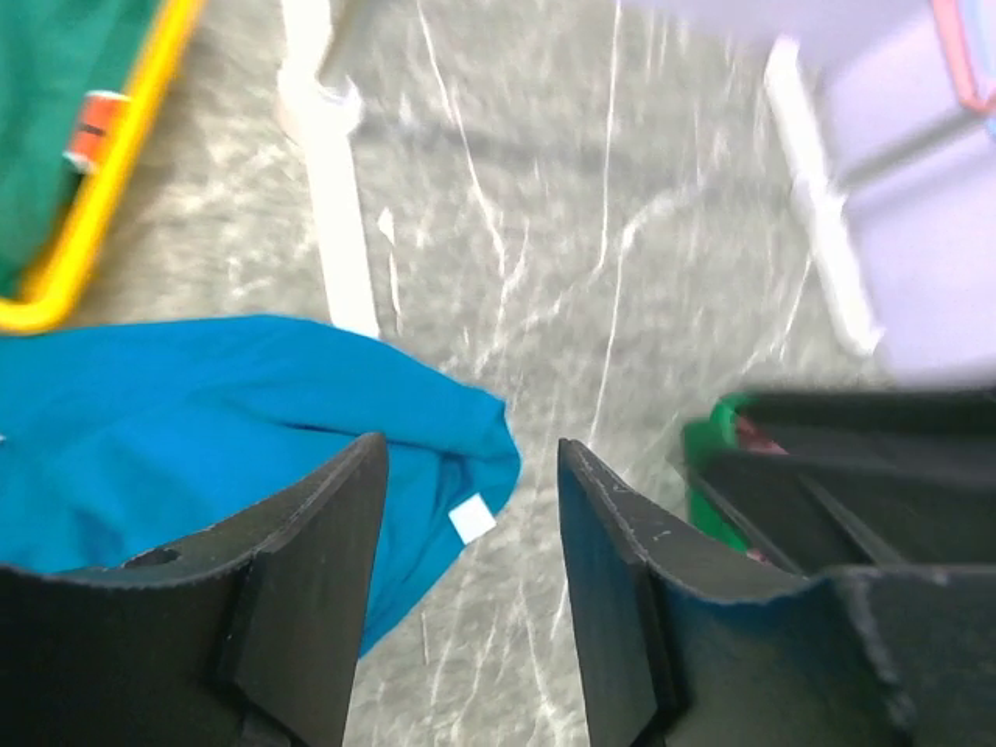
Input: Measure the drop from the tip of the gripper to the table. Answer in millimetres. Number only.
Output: 271
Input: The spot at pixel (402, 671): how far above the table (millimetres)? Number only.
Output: 0
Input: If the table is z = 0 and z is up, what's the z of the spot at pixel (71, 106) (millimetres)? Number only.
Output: 63
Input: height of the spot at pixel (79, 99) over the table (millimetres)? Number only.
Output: 64
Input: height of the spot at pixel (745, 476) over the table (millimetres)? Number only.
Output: 283
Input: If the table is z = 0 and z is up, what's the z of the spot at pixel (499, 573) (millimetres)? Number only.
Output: 0
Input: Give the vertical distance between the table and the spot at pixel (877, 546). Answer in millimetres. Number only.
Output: 308
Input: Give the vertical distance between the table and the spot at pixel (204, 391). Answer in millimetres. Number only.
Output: 48
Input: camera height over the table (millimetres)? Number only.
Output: 406
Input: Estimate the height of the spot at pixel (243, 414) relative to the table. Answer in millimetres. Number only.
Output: 58
